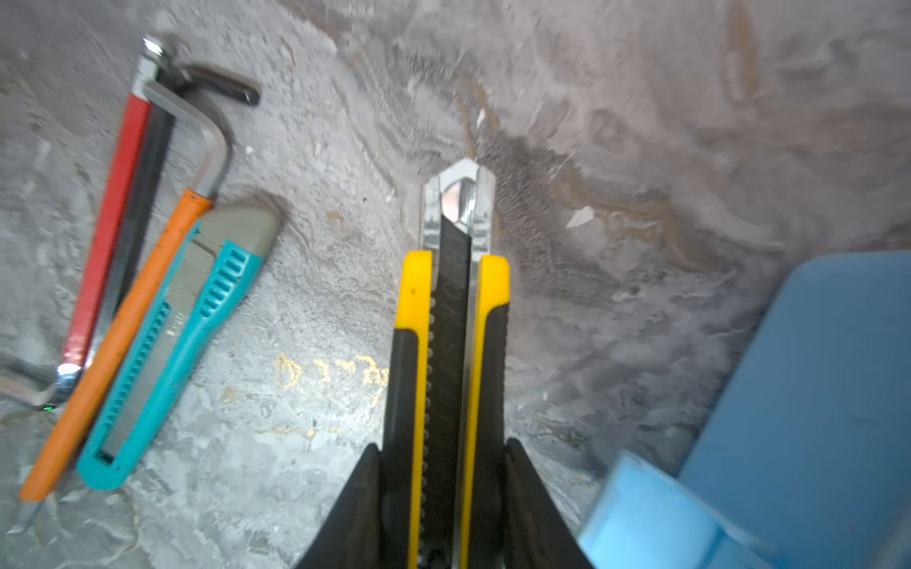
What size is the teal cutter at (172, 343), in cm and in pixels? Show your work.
Real span ≈ 15.5 cm
Opposite edges: (95, 488), (247, 206)
Span in the image = sqrt((247 - 95)^2 + (488 - 206)^2) = 320 px
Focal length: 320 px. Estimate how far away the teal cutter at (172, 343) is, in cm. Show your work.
Distance from the camera = focal length * real span / span in the image = 320 * 15.5 / 320 = 15.5 cm
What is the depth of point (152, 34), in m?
0.155
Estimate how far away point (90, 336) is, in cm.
15.6
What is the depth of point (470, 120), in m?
0.146
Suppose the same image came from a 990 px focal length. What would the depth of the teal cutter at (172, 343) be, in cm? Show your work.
Distance from the camera = focal length * real span / span in the image = 990 * 15.5 / 320 = 48.0 cm
